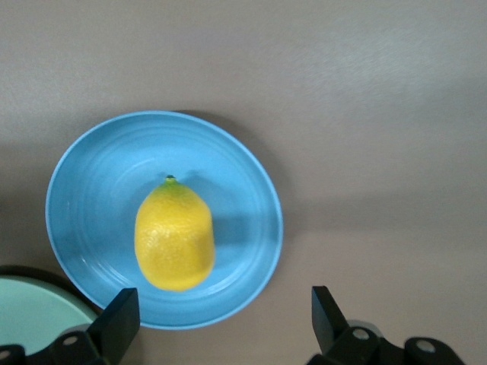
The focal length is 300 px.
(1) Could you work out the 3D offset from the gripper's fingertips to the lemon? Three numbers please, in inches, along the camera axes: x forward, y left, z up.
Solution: [1.6, 1.5, 0.7]
